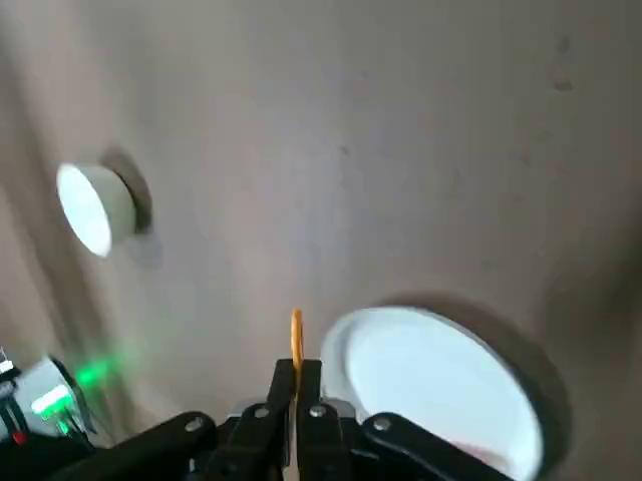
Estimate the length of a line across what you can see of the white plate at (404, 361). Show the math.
Physical size ≈ 17.5 cm
Edges: (325, 340), (537, 420)
Size in the image = √((537 - 325)² + (420 - 340)²) = 227 px
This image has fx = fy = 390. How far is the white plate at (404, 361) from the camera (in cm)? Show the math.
Depth = focal length × physical size / size in the image = 390 × 17.5 / 227 = 30.1 cm
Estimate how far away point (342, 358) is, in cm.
36.6
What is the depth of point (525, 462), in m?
0.281
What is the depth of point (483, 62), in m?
0.220
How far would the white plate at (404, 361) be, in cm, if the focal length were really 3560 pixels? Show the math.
Depth = focal length × physical size / size in the image = 3560 × 17.5 / 227 = 274.4 cm
